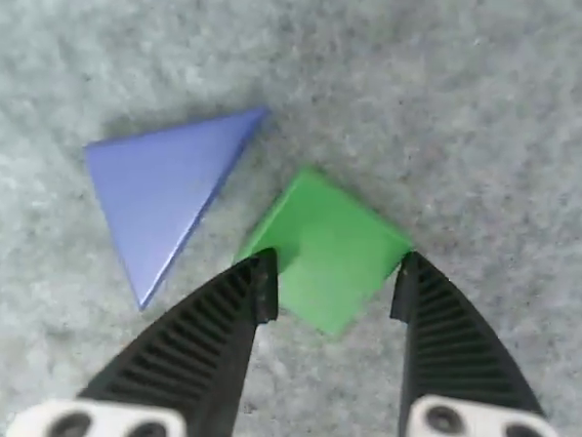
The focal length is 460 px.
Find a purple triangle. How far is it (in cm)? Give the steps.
Location: (163, 186)
Opposite edges: (96, 141), (204, 209)
Span in pixels = √((204 − 96)² + (209 − 141)²) = 128 px
True span ≈ 3.3 cm
Distance = focal length × true span / span in pixels = 460 × 3.3 / 128 = 11.9 cm
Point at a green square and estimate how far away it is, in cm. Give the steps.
Location: (327, 241)
Opposite edges: (269, 211), (372, 293)
Span in pixels = √((372 − 269)² + (293 − 211)²) = 132 px
True span ≈ 3.6 cm
Distance = focal length × true span / span in pixels = 460 × 3.6 / 132 = 12.5 cm
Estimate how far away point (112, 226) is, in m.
0.13
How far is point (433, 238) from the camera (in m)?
0.13
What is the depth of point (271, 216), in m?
0.12
